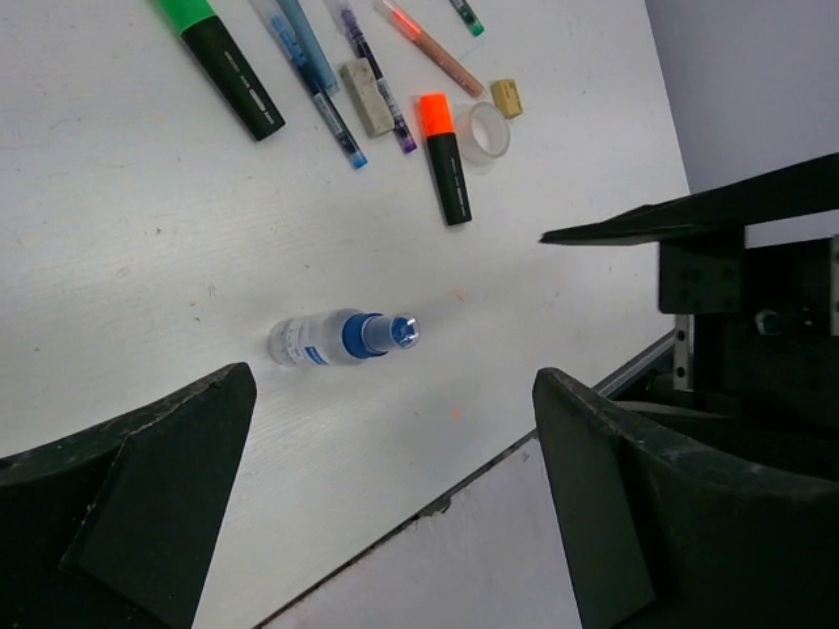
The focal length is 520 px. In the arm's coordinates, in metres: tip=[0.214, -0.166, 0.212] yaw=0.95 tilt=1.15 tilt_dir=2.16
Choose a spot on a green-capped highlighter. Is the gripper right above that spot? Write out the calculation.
Green-capped highlighter: pixel (197, 22)
Going straight down, the gripper lands at: (198, 384)
Gap right in the picture: about -0.021 m
Gap up in the picture: about 0.213 m
Picture right, in the arm's axes = (cos(yaw), sin(yaw)) = (cos(0.95), sin(0.95)) = (0.582, 0.813)
Picture up, in the arm's axes = (-sin(yaw), cos(yaw)) = (-0.813, 0.582)
Move = gap right * picture right + gap up * picture up = -0.021 * (0.582, 0.813) + 0.213 * (-0.813, 0.582) = (-0.185, 0.107) m
Goal = tip + move = (0.214, -0.166) + (-0.185, 0.107) = (0.029, -0.059) m
Distance to move = sqrt((-0.185)^2 + 0.107^2) = 0.214 m
Lined up (within 0.02 m)? 0.214 >= 0.02, so no
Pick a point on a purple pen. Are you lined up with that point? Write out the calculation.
Purple pen: pixel (357, 42)
Going straight down, the gripper lands at: (198, 384)
Gap right in the picture: about 0.093 m
Gap up in the picture: about 0.255 m
Picture right, in the arm's axes = (cos(yaw), sin(yaw)) = (cos(0.95), sin(0.95)) = (0.582, 0.813)
Picture up, in the arm's axes = (-sin(yaw), cos(yaw)) = (-0.813, 0.582)
Move = gap right * picture right + gap up * picture up = 0.093 * (0.582, 0.813) + 0.255 * (-0.813, 0.582) = (-0.153, 0.224) m
Goal = tip + move = (0.214, -0.166) + (-0.153, 0.224) = (0.061, 0.058) m
Distance to move = sqrt((-0.153)^2 + 0.224^2) = 0.271 m
Lined up (within 0.02 m)? 0.271 >= 0.02, so no
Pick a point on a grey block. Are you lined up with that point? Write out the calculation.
Grey block: pixel (357, 72)
Going straight down, the gripper lands at: (198, 384)
Gap right in the picture: about 0.091 m
Gap up in the picture: about 0.226 m
Picture right, in the arm's axes = (cos(yaw), sin(yaw)) = (cos(0.95), sin(0.95)) = (0.582, 0.813)
Picture up, in the arm's axes = (-sin(yaw), cos(yaw)) = (-0.813, 0.582)
Move = gap right * picture right + gap up * picture up = 0.091 * (0.582, 0.813) + 0.226 * (-0.813, 0.582) = (-0.131, 0.206) m
Goal = tip + move = (0.214, -0.166) + (-0.131, 0.206) = (0.083, 0.040) m
Distance to move = sqrt((-0.131)^2 + 0.206^2) = 0.244 m
Lined up (within 0.02 m)? 0.244 >= 0.02, so no
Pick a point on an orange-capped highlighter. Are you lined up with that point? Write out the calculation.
Orange-capped highlighter: pixel (438, 125)
Going straight down, the gripper lands at: (198, 384)
Gap right in the picture: about 0.166 m
Gap up in the picture: about 0.208 m
Picture right, in the arm's axes = (cos(yaw), sin(yaw)) = (cos(0.95), sin(0.95)) = (0.582, 0.813)
Picture up, in the arm's axes = (-sin(yaw), cos(yaw)) = (-0.813, 0.582)
Move = gap right * picture right + gap up * picture up = 0.166 * (0.582, 0.813) + 0.208 * (-0.813, 0.582) = (-0.072, 0.256) m
Goal = tip + move = (0.214, -0.166) + (-0.072, 0.256) = (0.142, 0.090) m
Distance to move = sqrt((-0.072)^2 + 0.256^2) = 0.266 m
Lined up (within 0.02 m)? 0.266 >= 0.02, so no
